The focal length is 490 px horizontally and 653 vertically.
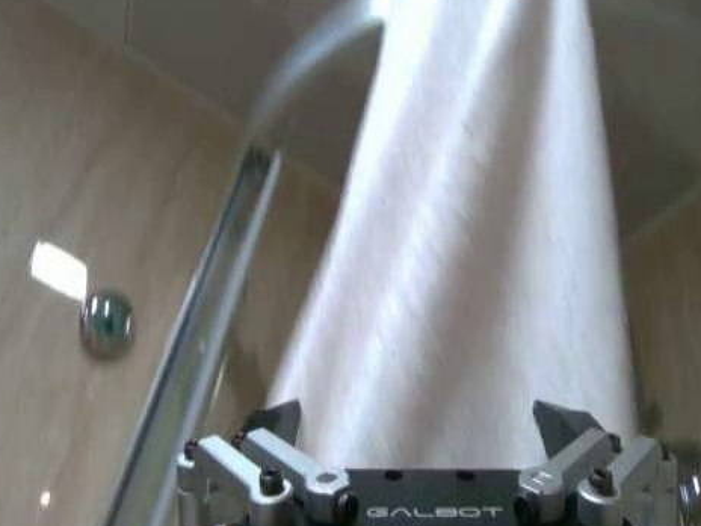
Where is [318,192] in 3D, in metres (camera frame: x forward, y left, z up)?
(1.102, 0.069, 0.119)

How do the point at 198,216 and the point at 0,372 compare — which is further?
the point at 198,216

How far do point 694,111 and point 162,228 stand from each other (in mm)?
989

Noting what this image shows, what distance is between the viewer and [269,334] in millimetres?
982

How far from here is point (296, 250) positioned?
3.474ft

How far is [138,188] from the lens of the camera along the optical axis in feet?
3.165

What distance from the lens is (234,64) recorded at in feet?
3.292

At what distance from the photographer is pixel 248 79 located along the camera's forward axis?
102.8cm

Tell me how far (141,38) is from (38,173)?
0.919 feet

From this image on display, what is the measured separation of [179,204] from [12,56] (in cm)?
36.5

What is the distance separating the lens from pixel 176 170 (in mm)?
1003

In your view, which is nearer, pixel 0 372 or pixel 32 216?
pixel 0 372

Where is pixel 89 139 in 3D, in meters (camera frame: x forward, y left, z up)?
(0.964, 0.488, 0.175)

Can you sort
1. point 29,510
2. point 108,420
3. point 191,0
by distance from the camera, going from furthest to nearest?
1. point 191,0
2. point 108,420
3. point 29,510

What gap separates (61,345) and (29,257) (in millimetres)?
128

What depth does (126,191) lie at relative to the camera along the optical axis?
3.130 feet

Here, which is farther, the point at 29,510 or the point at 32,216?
the point at 32,216

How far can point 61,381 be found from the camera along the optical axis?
81.2 centimetres

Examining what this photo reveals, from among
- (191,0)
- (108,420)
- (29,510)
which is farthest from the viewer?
(191,0)

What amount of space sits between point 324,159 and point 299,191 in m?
0.076

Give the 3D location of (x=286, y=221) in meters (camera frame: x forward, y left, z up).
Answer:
(1.090, 0.137, 0.070)

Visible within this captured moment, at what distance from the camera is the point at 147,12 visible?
0.981 metres

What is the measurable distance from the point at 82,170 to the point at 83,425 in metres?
0.354
